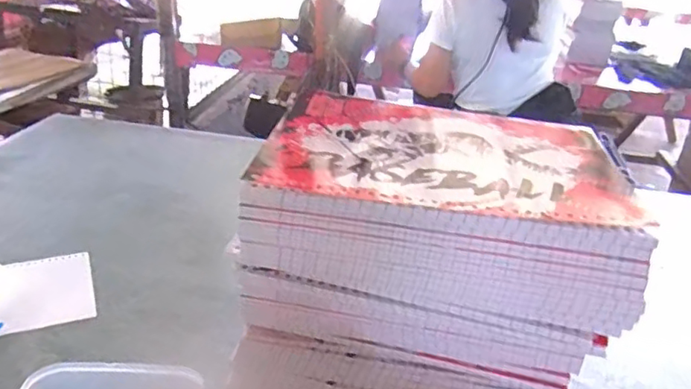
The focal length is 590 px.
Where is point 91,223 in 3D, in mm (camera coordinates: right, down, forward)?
(-396, 45, 923)

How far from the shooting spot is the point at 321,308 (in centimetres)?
34.8

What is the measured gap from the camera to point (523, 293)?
288 millimetres

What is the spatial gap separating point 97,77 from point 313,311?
2385mm

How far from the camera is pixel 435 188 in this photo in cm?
29.9

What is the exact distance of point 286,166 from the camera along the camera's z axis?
1.007ft

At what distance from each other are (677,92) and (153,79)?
2.055 metres

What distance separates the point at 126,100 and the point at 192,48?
0.466 m

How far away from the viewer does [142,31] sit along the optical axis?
2.452m

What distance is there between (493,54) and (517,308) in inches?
56.84

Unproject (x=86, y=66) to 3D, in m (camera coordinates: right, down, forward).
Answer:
(-1.060, -0.522, 2.419)

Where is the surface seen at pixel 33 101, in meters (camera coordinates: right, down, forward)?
(-1.123, -0.333, 2.129)

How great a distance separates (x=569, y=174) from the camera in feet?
1.070

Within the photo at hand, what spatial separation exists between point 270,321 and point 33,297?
0.501 metres

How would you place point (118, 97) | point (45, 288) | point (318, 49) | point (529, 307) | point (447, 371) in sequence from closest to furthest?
point (529, 307)
point (447, 371)
point (45, 288)
point (318, 49)
point (118, 97)

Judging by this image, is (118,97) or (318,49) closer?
(318,49)

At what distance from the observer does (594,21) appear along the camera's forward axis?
2322 millimetres

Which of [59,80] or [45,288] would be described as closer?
[45,288]

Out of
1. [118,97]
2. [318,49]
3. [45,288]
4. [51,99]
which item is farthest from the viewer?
[118,97]

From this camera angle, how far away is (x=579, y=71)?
2339 millimetres

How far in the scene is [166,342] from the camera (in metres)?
0.696

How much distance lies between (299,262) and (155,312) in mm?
493

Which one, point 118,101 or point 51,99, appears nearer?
point 51,99
